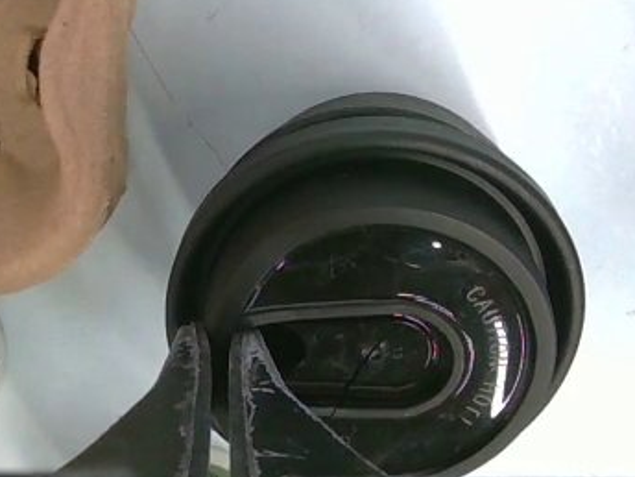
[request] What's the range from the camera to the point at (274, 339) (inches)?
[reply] approx. 5.9 inches
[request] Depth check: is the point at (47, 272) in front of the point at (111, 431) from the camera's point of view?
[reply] no
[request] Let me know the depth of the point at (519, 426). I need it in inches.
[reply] approx. 6.2 inches
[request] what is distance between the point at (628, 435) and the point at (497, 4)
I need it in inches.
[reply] approx. 5.5 inches
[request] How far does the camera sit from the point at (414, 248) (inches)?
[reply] approx. 5.6 inches
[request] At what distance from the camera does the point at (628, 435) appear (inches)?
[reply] approx. 9.4 inches
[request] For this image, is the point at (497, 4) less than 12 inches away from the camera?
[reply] yes
